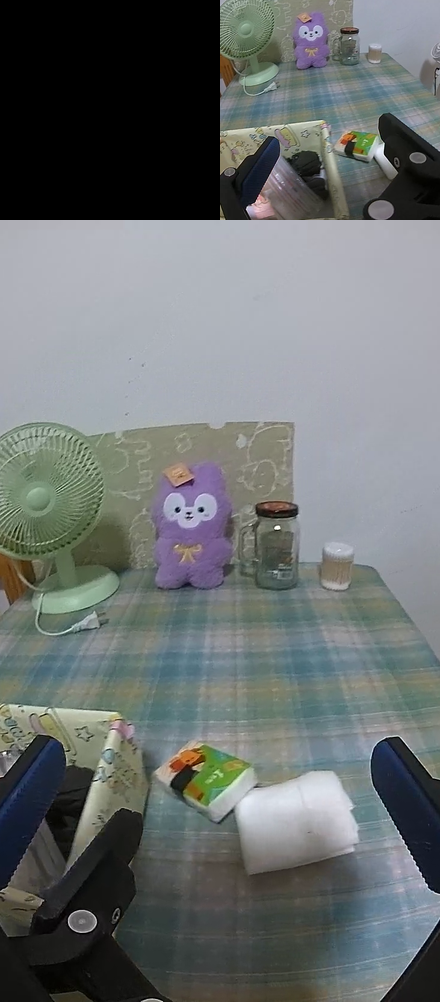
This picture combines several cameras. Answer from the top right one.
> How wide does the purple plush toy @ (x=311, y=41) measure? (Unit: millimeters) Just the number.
132
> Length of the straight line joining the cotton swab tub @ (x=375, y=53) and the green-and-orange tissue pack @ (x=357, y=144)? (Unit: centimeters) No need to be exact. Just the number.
45
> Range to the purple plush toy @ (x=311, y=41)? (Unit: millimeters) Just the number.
578
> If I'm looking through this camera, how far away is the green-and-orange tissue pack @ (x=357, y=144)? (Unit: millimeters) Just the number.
282
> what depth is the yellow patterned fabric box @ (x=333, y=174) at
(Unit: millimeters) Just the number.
170
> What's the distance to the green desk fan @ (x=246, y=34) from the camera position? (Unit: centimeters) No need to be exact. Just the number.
40
